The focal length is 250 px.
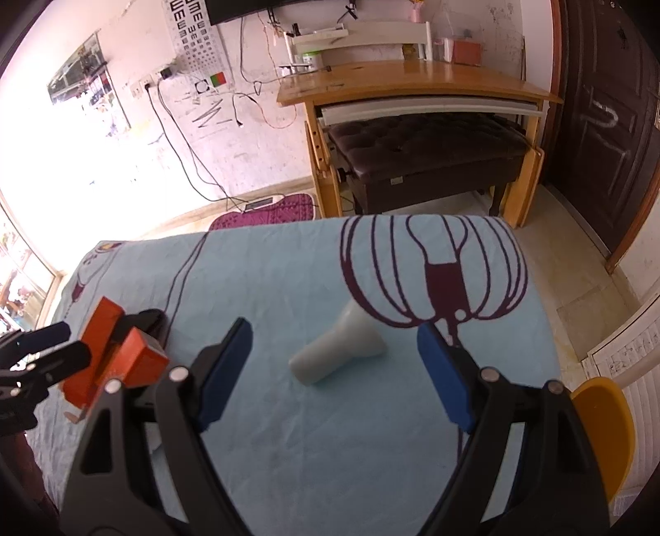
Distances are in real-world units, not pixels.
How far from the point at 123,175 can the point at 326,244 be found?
5.973ft

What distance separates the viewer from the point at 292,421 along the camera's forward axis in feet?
0.372

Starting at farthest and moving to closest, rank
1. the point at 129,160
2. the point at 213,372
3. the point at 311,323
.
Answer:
the point at 129,160, the point at 311,323, the point at 213,372

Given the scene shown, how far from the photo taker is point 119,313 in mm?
150

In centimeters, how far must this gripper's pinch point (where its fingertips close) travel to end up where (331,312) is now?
2.4

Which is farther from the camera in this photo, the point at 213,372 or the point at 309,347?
the point at 309,347

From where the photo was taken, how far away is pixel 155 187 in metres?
1.322

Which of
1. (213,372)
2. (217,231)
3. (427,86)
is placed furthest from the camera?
(427,86)

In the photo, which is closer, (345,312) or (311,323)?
(345,312)

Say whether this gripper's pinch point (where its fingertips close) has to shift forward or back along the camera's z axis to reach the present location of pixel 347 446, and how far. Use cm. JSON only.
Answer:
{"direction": "back", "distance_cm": 2.8}

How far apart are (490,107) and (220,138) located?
4.323 ft

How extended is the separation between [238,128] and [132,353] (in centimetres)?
138.2

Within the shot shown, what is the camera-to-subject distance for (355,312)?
0.410 feet

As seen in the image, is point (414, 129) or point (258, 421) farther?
point (414, 129)

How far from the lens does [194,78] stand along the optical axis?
0.921 m

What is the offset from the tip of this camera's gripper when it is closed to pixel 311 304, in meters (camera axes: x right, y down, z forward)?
(-0.015, -0.008, 0.029)

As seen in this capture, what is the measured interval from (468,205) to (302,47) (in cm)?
119.2

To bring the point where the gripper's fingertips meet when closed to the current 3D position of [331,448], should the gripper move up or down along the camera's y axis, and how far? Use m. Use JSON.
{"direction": "down", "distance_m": 0.058}

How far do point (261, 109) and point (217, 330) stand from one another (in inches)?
51.82

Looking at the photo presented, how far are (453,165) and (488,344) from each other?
88.2cm

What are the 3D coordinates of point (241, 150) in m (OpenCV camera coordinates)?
(-0.526, -0.620, 1.288)

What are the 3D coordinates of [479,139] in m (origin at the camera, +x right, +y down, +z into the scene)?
(0.574, -0.476, 0.808)

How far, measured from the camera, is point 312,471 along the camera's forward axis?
94 millimetres

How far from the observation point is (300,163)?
1.417m

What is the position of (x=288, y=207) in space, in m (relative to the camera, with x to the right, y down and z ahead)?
(-0.230, -0.266, 1.261)

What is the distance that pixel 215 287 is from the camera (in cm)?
17.9

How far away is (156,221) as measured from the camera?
1500 millimetres
